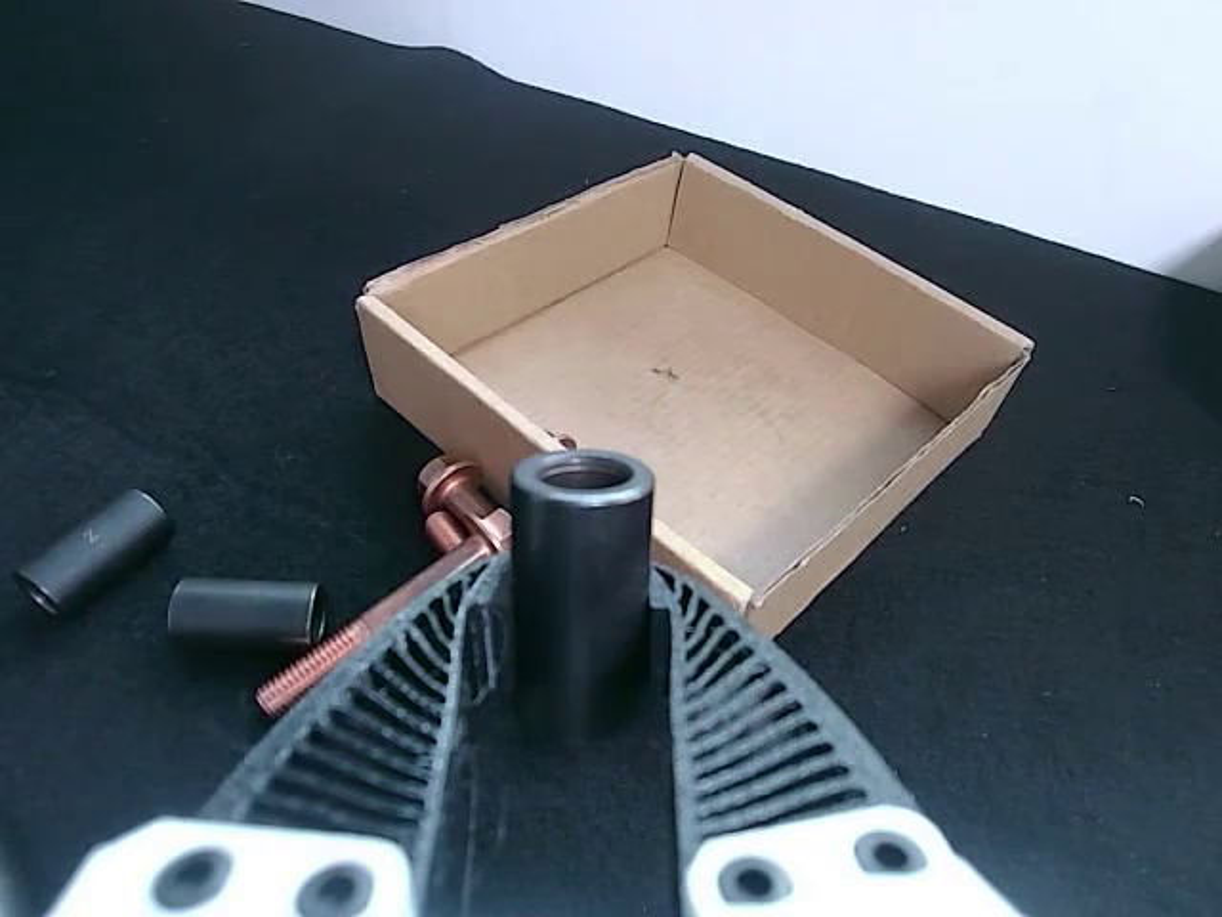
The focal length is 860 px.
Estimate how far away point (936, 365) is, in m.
0.312
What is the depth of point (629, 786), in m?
0.214
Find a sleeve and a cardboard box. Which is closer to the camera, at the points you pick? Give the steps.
Sleeve: pixel (577, 507), depth ≈ 11.1 cm
Cardboard box: pixel (535, 260), depth ≈ 32.7 cm
Compare the depths: 11.1 < 32.7
Closer to the camera: sleeve
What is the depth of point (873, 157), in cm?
42.5
